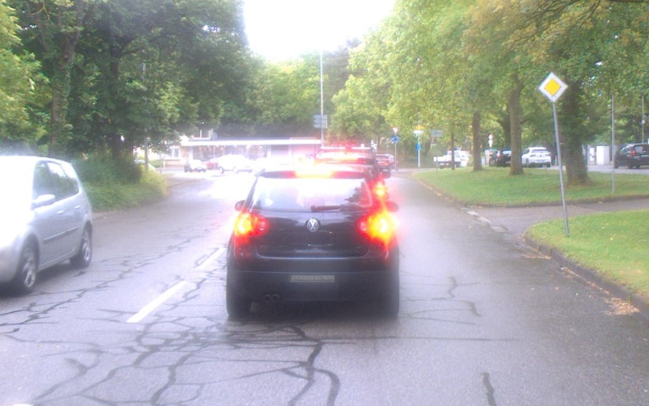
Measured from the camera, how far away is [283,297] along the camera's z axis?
29.2 ft

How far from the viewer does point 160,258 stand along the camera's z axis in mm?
14892

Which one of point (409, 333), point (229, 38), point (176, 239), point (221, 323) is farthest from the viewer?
point (229, 38)

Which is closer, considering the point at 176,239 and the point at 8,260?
the point at 8,260

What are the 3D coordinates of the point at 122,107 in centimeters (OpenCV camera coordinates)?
(-739, -336, 3474)

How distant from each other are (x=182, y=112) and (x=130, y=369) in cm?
6030

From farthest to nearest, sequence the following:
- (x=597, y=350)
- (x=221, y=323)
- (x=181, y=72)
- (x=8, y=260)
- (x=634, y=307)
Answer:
(x=181, y=72) > (x=8, y=260) > (x=634, y=307) > (x=221, y=323) > (x=597, y=350)

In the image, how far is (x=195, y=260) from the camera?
15.0m

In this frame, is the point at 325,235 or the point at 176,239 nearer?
the point at 325,235

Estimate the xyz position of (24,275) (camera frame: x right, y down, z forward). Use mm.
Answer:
(-3625, 832, 11617)

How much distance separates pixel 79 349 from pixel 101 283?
170 inches

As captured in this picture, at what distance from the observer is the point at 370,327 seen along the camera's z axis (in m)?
8.81

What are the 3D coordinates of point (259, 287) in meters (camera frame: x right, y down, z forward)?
(-0.60, 0.74, 8.79)

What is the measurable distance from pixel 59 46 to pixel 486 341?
28003mm

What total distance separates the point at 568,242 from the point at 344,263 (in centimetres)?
802

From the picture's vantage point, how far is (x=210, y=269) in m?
13.6

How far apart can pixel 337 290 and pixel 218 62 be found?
27.3 meters

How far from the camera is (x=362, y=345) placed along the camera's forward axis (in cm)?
802

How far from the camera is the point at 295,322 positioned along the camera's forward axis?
30.3ft

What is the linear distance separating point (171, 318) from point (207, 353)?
6.12 ft

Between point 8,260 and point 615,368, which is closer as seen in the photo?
point 615,368

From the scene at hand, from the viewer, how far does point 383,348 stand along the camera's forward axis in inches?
316

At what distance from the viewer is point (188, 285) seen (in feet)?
38.6
